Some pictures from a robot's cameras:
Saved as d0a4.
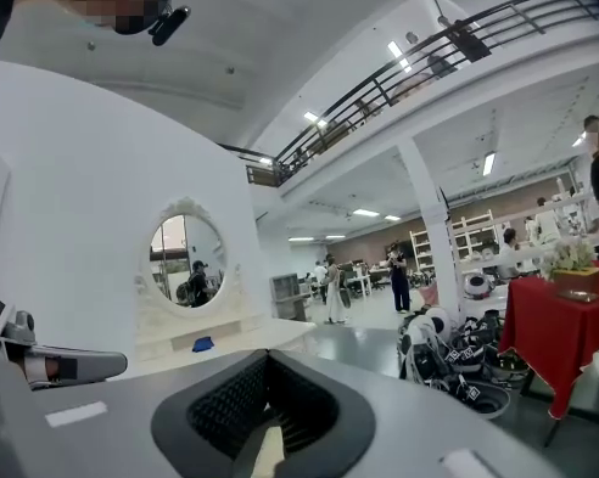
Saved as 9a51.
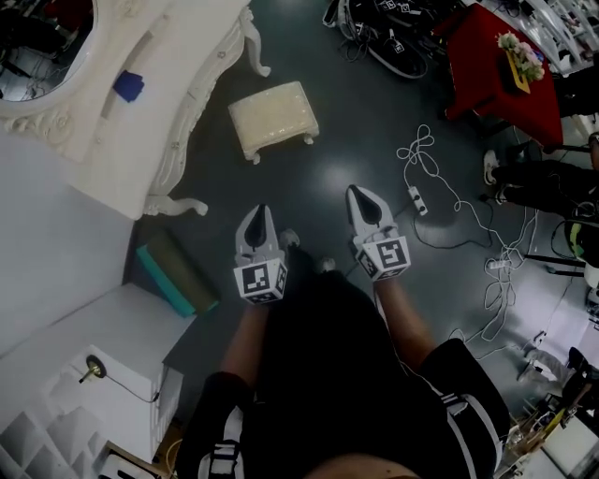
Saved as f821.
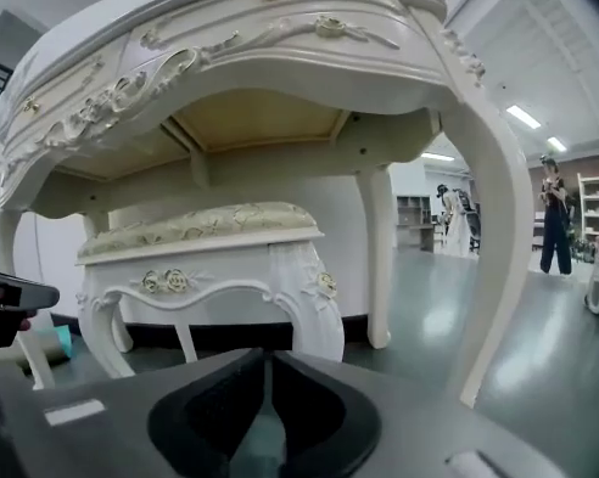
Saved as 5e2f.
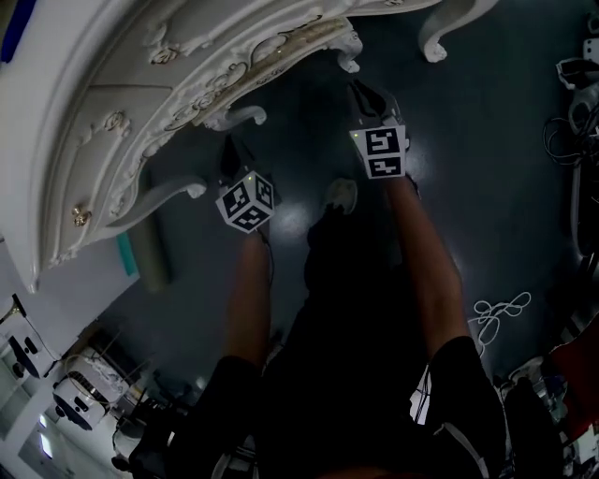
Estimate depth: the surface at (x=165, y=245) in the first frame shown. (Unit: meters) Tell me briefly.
The depth is 0.898 m.
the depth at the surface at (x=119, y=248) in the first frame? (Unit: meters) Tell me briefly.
It's 0.658 m away.
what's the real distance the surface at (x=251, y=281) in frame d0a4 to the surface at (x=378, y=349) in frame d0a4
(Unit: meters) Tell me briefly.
Somewhere around 1.734 m.
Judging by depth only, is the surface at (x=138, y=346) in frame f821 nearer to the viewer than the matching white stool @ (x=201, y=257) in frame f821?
no
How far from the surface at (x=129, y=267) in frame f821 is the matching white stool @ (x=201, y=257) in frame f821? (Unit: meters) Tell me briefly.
Looks like 0.102 m.
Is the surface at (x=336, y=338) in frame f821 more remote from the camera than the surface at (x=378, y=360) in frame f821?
no
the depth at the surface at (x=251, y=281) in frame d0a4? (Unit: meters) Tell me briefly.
1.139 m.
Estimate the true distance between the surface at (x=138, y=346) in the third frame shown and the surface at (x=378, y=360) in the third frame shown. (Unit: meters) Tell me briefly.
~0.861 m
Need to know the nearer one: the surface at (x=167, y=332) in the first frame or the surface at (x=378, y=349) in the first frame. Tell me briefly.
The surface at (x=167, y=332) in the first frame is nearer the lens.
